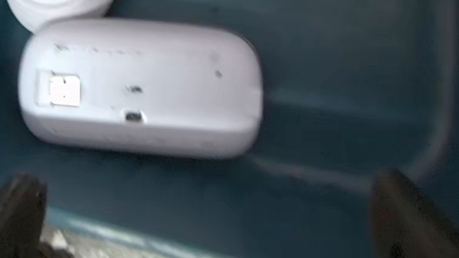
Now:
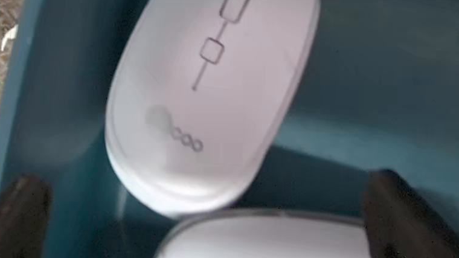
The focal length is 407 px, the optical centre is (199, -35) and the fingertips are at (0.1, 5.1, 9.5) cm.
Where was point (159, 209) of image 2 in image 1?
[34, 22]
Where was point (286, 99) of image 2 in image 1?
out of view
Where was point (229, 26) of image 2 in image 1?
out of view
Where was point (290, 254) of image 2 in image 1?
[111, 32]
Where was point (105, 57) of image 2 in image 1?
out of view
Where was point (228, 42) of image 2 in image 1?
out of view
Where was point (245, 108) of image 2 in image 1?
out of view
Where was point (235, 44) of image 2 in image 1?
out of view
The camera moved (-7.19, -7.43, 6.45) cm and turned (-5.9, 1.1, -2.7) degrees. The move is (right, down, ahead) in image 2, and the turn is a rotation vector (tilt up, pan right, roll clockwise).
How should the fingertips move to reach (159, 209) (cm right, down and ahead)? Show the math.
Same point in image 1: (34, 22)
Lens distortion: small
With the camera's turn undone = (34, 22) rotated by (5.9, -1.1, 2.7) degrees = (25, -28)
Parallax in y = -28 - 209 = -237 px
Pixels from centre = -28 - (-35) = 7 px
Depth = (focal length × move down - pixels from centre × move ahead) / parallax = (407 × (-7.43) - 7 × 6.45) / (-237) = (-3024.01 - 45.15) / (-237) = -3069.16 / (-237) = 13.0 cm
Right of the camera ≈ -1.3 cm
Down from the camera ≈ 7.3 cm
Offset = (right, down, depth) - fingertips = (-1.3, 7.3, 13.0) - (0.1, 5.1, 9.5) = (-1.4, 2.2, 3.5) cm
If I closed now, would that point be between the fingertips? no
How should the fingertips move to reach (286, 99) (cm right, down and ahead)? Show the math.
Same point in image 1: out of view, so can't triangulate
Estimated depth ≈ 13.4 cm
Right of the camera ≈ 2.9 cm
Down from the camera ≈ 4.1 cm
Offset = (right, down, depth) - fingertips = (2.9, 4.1, 13.4) - (0.1, 5.1, 9.5) = (2.8, -1.0, 3.9) cm
If I closed now, would that point be between the fingertips? no
